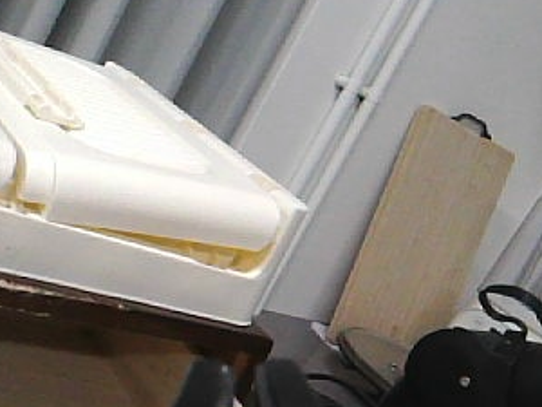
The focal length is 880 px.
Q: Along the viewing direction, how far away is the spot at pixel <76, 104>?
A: 490 millimetres or so.
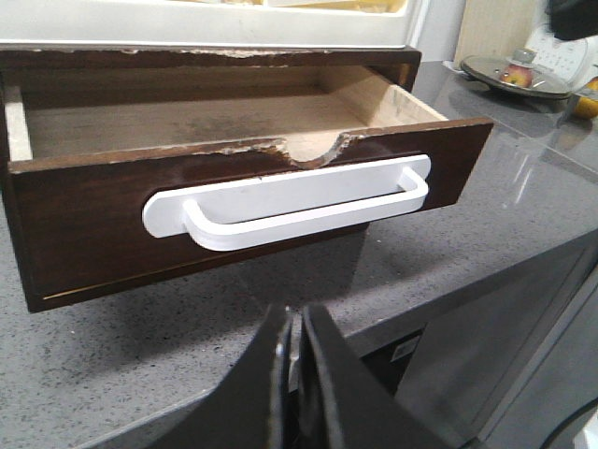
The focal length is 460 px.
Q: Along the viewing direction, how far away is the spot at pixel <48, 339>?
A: 350 millimetres or so.
